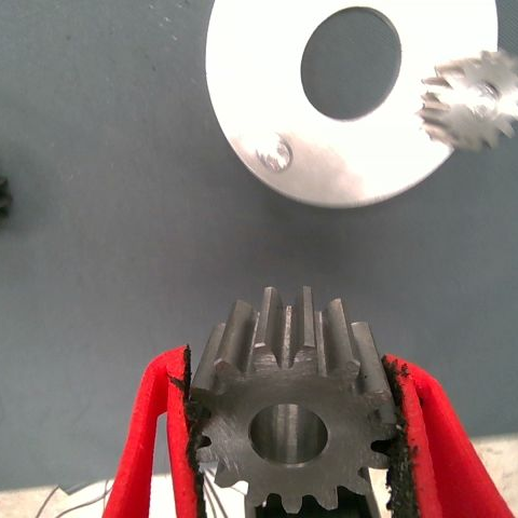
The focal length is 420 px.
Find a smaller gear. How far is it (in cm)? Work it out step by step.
Location: (476, 99)
Edge pixels: (463, 59), (491, 147)
Size in pixels = sqrt((491 - 463)^2 + (147 - 59)^2) = 92 px
True size ≈ 4.0 cm
Depth = focal length * true size / size in pixels = 420 * 4.0 / 92 = 18.3 cm
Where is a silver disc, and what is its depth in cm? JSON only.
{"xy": [322, 163], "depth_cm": 21.7}
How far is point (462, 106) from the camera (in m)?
0.180
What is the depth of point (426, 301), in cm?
26.5
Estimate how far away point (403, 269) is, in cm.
25.4
